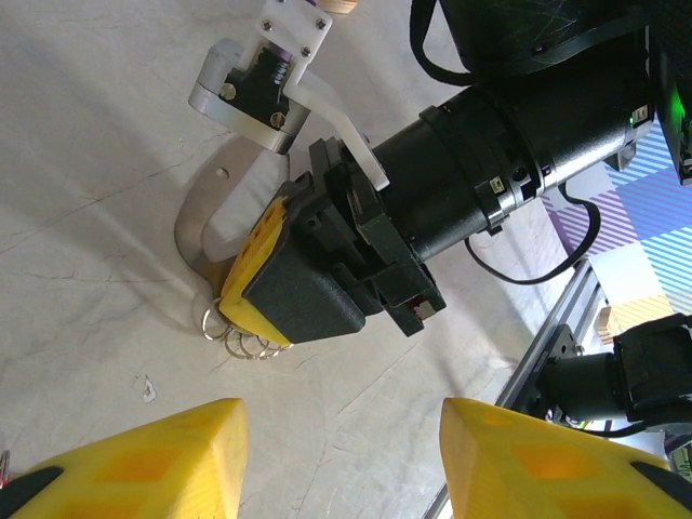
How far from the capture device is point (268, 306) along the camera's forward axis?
0.609ft

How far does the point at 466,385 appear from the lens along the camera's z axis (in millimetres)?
352

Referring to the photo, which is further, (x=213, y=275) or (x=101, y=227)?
(x=213, y=275)

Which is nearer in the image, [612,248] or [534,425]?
[534,425]

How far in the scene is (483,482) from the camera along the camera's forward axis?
0.068 m

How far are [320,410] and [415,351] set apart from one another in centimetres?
10.3

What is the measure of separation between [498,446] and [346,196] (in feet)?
0.399

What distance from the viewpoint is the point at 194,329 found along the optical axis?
0.213 metres

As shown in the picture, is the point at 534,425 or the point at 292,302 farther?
the point at 292,302

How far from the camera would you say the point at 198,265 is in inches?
8.84

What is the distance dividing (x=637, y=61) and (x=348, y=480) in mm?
244

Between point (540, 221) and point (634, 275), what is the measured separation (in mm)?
200

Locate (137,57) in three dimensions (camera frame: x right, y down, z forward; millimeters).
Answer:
(-114, -115, 238)

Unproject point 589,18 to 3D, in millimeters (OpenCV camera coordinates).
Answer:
(77, -74, 129)

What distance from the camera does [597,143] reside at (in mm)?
161

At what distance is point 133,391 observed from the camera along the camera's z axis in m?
0.186

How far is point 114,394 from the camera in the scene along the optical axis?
0.591 feet

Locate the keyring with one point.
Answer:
[207,327]
